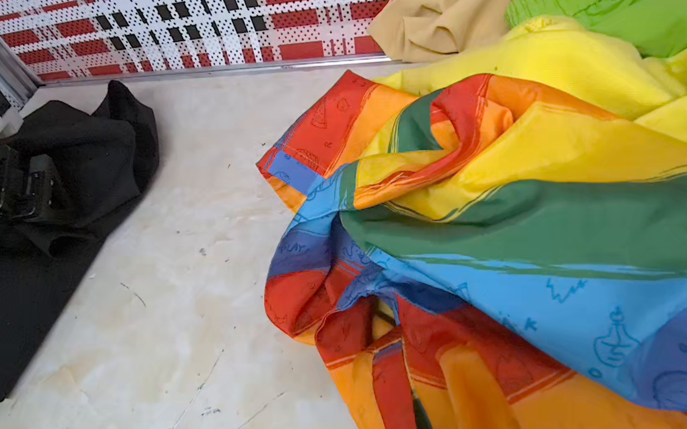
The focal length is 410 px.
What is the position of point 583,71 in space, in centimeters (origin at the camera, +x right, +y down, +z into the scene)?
(15.5, -8.7, 28.2)

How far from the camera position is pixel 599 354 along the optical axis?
169 millimetres

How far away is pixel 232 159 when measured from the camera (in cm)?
48.7

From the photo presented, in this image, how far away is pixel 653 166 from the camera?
0.21 m

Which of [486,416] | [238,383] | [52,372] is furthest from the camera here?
[52,372]

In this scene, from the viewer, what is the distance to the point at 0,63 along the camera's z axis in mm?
678

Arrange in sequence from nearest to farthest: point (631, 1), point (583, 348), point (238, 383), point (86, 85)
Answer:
point (583, 348) < point (238, 383) < point (631, 1) < point (86, 85)

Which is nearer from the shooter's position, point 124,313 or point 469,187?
point 469,187

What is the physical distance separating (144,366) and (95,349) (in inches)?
2.39

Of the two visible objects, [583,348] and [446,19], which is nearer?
[583,348]

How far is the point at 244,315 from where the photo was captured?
0.36 meters

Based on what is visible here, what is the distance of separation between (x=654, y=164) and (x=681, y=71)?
224 mm

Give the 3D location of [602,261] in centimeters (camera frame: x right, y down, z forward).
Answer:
(10.9, 1.9, 18.1)

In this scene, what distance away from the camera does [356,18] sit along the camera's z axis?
1.876 ft

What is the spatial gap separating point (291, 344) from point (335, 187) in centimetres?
14.2

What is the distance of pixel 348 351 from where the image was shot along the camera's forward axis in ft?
0.98

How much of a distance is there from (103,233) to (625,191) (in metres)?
0.47

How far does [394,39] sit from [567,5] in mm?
212

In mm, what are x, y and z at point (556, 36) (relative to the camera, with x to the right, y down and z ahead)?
(142, -112, 292)

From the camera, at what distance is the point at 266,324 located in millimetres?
356

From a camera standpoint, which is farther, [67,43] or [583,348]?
[67,43]

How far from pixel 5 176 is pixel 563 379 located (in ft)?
1.56

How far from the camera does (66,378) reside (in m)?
0.36
